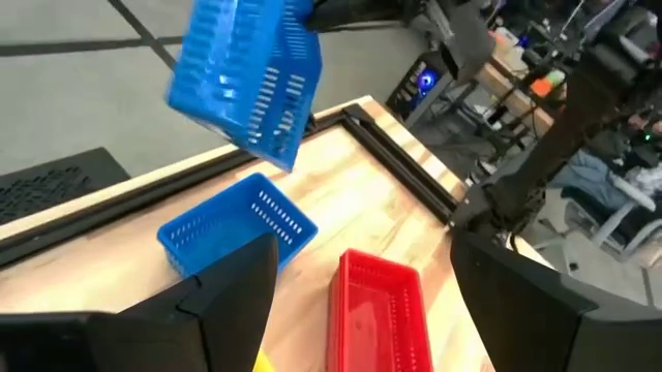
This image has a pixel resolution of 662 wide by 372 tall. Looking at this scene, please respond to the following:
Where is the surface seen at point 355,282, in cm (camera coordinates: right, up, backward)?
(2.9, -12.9, -46.4)

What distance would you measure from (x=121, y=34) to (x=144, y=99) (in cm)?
55.5

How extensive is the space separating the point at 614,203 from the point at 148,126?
2.69 m

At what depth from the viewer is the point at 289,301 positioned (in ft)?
1.38

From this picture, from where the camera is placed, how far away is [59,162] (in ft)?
2.15

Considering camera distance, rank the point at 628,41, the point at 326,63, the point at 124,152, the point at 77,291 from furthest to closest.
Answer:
1. the point at 326,63
2. the point at 124,152
3. the point at 628,41
4. the point at 77,291

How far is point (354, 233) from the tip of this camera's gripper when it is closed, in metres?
0.44

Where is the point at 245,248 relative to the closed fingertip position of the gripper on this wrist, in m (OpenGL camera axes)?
(-0.034, 0.003, 0.018)

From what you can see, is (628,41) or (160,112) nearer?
(628,41)

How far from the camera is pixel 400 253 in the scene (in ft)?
1.87

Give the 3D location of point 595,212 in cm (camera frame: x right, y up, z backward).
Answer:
(167.2, -14.6, -212.4)

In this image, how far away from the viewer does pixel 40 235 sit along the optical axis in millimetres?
326

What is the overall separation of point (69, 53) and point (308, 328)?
6.315ft

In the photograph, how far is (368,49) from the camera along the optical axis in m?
3.63

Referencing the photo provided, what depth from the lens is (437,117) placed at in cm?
276.4

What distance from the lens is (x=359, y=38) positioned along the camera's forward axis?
3684 millimetres

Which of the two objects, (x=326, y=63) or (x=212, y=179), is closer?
(x=212, y=179)

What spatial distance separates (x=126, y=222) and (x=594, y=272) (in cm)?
293.0

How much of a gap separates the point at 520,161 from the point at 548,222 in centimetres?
211.0

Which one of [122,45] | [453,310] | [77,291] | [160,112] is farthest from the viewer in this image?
[122,45]

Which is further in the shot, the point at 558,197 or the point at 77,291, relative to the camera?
the point at 558,197

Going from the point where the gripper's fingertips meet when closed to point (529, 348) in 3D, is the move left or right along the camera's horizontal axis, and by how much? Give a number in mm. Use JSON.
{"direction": "right", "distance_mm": 31}

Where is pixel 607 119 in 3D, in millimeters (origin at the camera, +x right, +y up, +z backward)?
(342, 88, -414)

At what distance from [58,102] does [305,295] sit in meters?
1.59

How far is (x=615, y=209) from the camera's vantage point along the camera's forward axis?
2045 mm

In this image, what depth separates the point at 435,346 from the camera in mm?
484

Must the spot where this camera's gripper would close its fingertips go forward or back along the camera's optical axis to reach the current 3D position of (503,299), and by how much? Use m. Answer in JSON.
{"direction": "back", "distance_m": 0.031}
